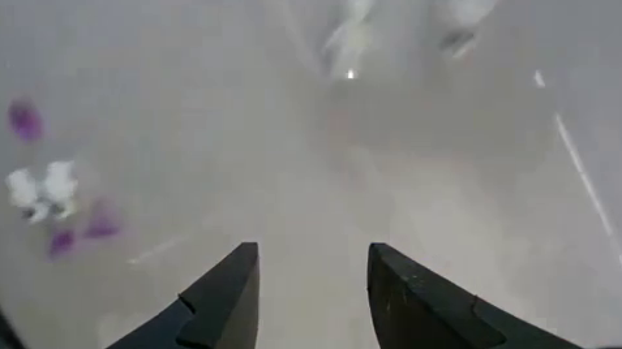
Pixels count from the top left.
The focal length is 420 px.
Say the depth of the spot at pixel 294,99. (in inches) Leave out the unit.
8
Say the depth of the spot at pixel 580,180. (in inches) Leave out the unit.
7
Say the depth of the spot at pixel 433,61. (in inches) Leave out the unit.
7
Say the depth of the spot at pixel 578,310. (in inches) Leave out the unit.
8
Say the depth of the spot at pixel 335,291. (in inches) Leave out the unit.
9
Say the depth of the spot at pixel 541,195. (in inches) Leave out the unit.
7
